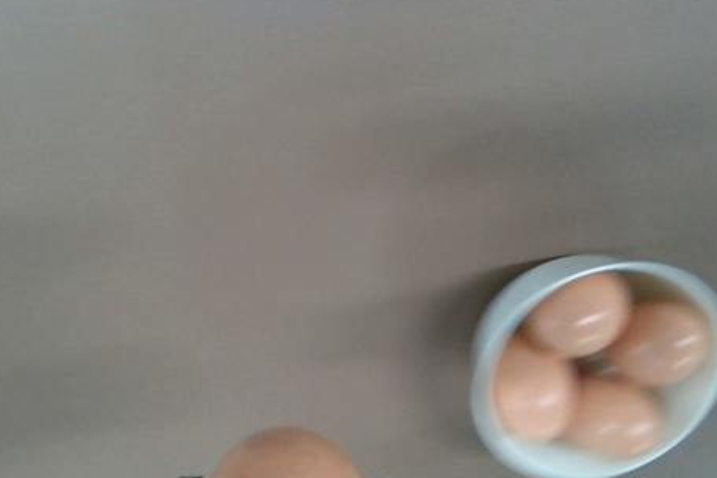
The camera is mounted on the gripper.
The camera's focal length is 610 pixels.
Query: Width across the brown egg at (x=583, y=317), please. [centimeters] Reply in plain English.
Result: In reality, the brown egg at (x=583, y=317) is 4.8 cm wide.
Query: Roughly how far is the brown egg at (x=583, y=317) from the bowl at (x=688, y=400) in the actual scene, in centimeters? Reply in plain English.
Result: The vector from the brown egg at (x=583, y=317) to the bowl at (x=688, y=400) has a length of 8.1 cm.
